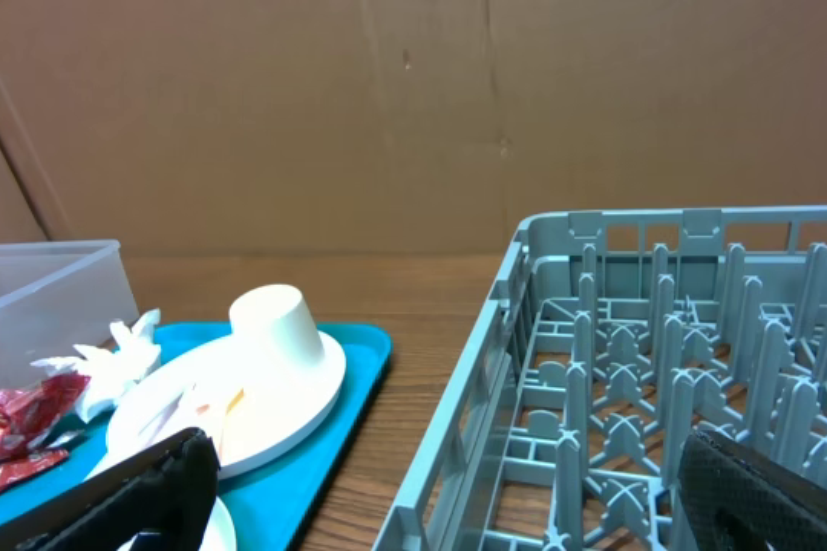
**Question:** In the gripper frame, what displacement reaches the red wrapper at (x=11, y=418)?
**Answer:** Left 335 millimetres; down 186 millimetres; forward 222 millimetres.

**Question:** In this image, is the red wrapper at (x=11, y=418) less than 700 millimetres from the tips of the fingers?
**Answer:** Yep.

